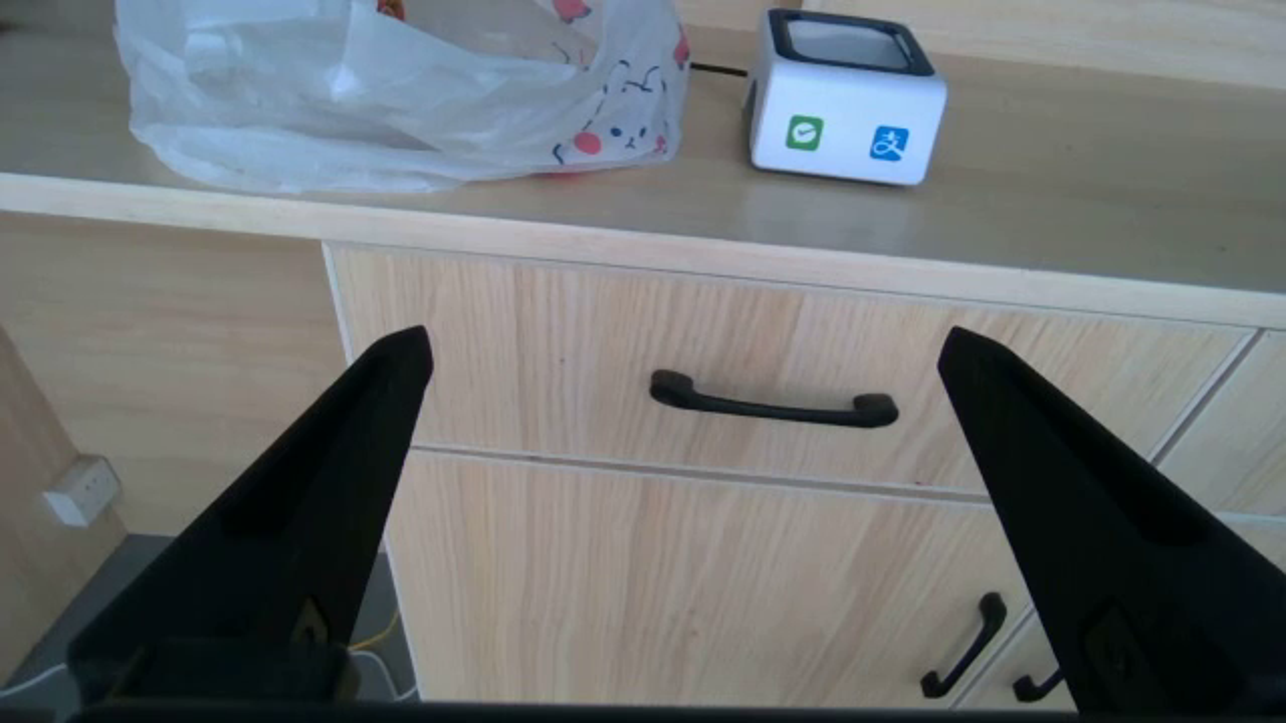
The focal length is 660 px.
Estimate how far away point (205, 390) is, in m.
0.952
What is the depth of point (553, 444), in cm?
38.6
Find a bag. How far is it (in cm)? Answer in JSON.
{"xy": [302, 93], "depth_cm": 26.0}
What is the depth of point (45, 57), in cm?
38.2
